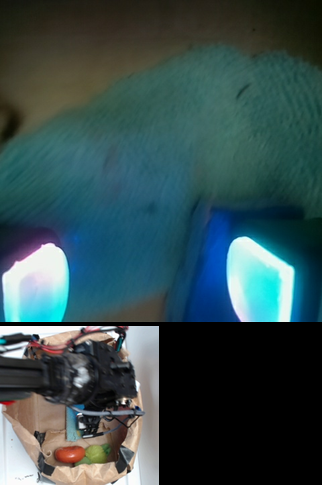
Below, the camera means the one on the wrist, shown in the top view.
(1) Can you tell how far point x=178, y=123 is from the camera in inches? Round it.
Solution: 3
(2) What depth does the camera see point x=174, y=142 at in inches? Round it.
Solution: 3
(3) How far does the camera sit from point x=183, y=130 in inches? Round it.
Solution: 3
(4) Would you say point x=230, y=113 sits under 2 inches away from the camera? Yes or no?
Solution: No.
